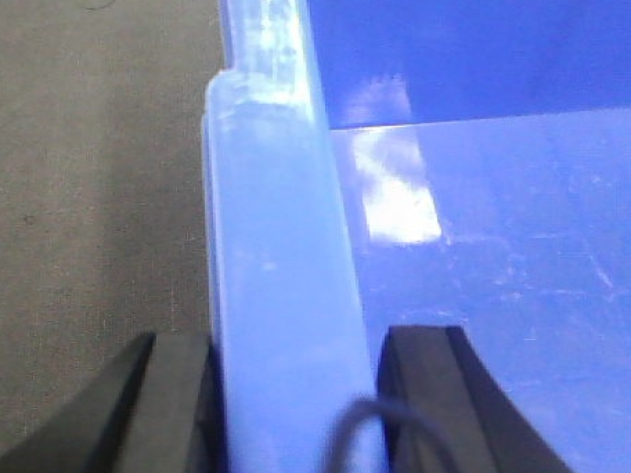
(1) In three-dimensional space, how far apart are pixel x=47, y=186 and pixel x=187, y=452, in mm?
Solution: 525
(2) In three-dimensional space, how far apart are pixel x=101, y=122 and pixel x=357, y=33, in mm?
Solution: 394
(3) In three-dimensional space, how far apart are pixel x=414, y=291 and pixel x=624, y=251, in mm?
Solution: 93
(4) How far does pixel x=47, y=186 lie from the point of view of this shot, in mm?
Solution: 563
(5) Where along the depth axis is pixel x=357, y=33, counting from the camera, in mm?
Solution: 268
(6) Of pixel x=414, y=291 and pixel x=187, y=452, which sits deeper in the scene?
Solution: pixel x=414, y=291
